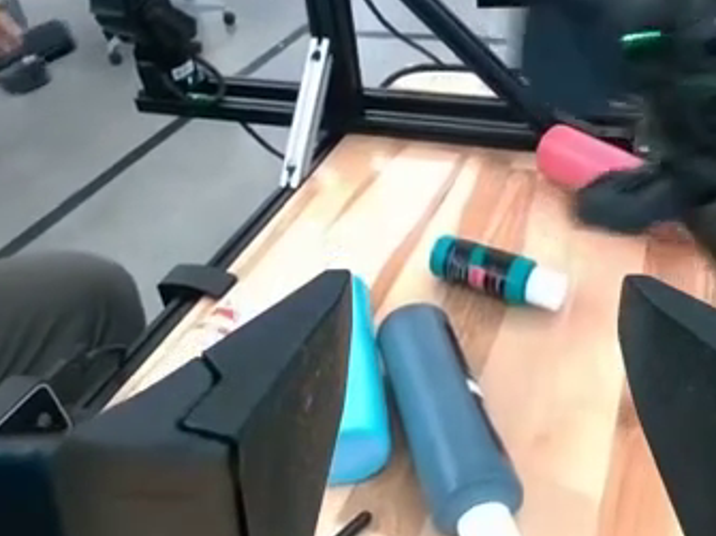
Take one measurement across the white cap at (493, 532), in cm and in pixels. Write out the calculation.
Actual size: about 2.9 cm
Edges: (458, 532), (518, 532)
Size in the image = 518 - 458 = 60 px
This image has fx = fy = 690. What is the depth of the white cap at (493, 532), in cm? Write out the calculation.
Distance from the camera = focal length * actual size / size in the image = 690 * 2.9 / 60 = 33.4 cm
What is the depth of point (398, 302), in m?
0.520
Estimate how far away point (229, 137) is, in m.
2.636
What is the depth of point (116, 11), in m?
0.761
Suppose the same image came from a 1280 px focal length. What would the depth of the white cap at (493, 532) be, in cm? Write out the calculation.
Distance from the camera = focal length * actual size / size in the image = 1280 * 2.9 / 60 = 61.9 cm
